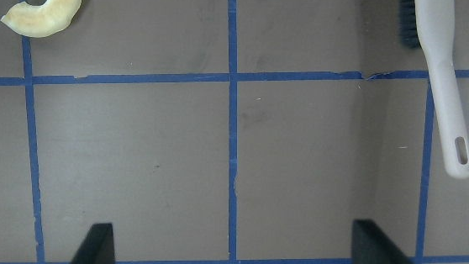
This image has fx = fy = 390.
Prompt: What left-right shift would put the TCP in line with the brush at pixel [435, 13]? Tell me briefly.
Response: Close to 228mm to the right.

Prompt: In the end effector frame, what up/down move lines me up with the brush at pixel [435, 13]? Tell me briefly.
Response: About 113mm up.

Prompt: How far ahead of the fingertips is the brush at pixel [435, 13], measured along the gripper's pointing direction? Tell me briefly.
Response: Around 249mm forward.

